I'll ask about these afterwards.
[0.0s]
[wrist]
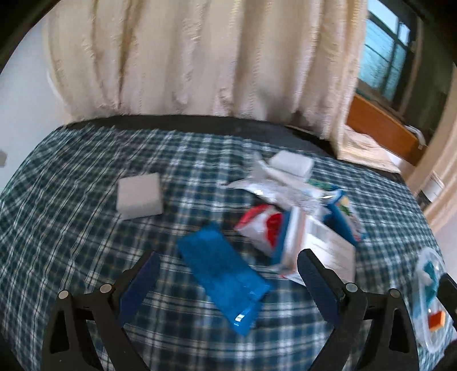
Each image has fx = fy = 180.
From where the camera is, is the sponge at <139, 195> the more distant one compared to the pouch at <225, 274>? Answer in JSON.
{"answer": true}
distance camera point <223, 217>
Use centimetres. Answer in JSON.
{"answer_cm": 20.1}
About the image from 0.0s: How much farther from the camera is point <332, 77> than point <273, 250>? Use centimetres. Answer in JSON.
{"answer_cm": 6.2}
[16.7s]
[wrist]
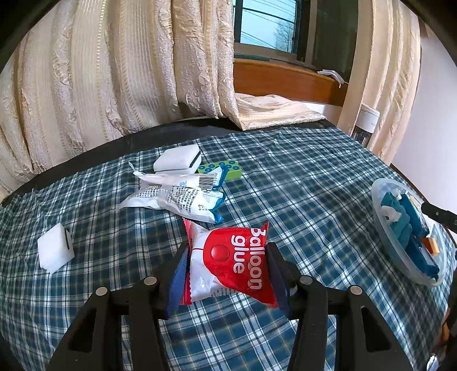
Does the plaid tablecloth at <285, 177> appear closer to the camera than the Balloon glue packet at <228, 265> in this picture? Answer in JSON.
{"answer": false}
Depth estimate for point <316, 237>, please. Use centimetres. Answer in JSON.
{"answer_cm": 18.7}
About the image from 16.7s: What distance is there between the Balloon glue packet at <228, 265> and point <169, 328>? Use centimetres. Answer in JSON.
{"answer_cm": 8.5}
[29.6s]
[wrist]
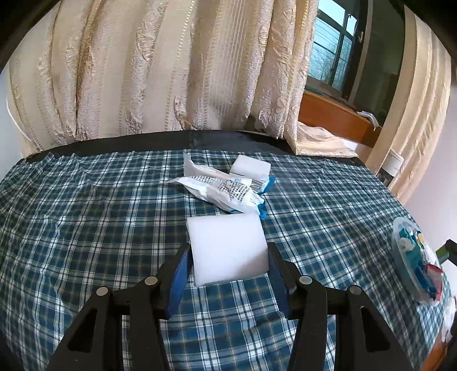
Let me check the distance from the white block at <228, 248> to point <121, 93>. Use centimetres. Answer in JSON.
{"answer_cm": 37.4}
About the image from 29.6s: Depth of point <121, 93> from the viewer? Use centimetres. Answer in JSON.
{"answer_cm": 26.4}
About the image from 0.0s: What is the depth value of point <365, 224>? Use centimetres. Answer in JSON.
{"answer_cm": 22.6}
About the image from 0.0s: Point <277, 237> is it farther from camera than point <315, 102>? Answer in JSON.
{"answer": false}
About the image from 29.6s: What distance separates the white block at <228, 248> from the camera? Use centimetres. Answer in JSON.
{"answer_cm": 10.6}
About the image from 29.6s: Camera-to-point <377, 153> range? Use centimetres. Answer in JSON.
{"answer_cm": 53.7}
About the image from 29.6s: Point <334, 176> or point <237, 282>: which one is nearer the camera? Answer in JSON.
{"answer": "point <237, 282>"}
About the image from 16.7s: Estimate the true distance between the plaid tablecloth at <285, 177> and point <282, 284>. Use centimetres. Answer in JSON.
{"answer_cm": 21.1}
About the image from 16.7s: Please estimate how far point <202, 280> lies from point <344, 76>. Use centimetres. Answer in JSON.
{"answer_cm": 83.9}
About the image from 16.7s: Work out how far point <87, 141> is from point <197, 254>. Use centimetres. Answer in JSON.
{"answer_cm": 40.3}
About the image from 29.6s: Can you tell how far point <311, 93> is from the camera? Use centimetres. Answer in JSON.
{"answer_cm": 39.9}
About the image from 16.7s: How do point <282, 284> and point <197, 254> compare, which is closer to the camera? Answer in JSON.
{"answer": "point <282, 284>"}
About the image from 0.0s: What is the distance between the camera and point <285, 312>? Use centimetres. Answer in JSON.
{"answer_cm": 13.5}
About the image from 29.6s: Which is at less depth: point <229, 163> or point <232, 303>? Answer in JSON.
{"answer": "point <232, 303>"}
